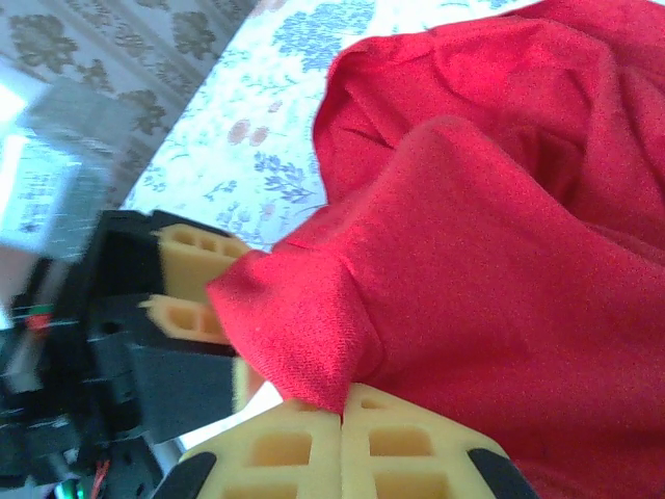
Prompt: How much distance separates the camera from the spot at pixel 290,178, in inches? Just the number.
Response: 15.8

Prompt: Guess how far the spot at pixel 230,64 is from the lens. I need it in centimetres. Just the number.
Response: 54.9

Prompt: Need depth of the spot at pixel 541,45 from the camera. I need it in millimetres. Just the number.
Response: 277

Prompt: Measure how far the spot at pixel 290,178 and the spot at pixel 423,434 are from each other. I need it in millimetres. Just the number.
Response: 350

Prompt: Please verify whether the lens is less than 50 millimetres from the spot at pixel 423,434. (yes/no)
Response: no

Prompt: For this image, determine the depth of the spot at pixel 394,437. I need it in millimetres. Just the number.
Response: 72

